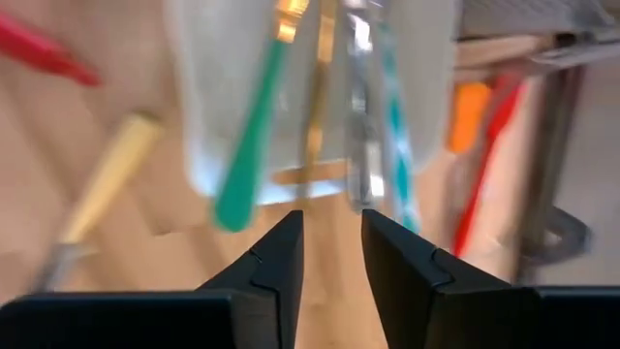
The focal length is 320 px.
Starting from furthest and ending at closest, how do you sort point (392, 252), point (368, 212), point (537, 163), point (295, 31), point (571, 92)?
point (537, 163), point (571, 92), point (295, 31), point (368, 212), point (392, 252)

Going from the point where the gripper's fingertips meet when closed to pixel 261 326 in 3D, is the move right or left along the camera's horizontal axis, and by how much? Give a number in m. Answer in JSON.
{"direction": "left", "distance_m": 0.017}

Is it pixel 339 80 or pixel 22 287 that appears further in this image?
pixel 22 287

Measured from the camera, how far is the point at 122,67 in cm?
19.5

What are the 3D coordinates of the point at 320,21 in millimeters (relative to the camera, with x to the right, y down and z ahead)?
(7, -81, 170)

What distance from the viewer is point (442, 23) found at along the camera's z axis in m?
0.16

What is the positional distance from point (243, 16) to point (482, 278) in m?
0.20

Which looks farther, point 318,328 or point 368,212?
point 318,328

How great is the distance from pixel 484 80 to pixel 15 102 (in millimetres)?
330

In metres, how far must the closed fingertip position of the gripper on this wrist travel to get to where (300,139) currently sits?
0.07

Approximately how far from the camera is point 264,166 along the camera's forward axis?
165 millimetres

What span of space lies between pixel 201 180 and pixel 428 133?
0.412 ft

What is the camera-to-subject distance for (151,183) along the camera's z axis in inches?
8.98

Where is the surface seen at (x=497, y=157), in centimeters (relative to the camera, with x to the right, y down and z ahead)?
(18.4, -1.4, 30.4)

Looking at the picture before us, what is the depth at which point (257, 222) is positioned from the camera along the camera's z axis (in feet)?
0.87

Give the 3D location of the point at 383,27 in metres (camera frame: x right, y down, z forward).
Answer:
(0.042, -0.081, 0.176)

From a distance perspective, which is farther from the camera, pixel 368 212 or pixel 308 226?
pixel 308 226

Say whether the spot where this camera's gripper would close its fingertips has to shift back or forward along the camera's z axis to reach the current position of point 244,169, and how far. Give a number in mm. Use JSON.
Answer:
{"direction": "forward", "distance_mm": 48}

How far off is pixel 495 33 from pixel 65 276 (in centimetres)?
33.8

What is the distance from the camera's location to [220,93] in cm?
21.0

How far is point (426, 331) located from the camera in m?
0.06

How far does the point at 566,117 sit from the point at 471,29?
166mm

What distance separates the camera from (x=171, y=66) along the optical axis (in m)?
0.20

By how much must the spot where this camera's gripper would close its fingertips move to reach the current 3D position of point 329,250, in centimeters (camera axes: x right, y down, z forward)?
(1.0, 5.5, 18.7)

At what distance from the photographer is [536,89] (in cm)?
28.3

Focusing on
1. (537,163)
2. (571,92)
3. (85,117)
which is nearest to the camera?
(85,117)

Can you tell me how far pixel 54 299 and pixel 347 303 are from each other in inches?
12.92
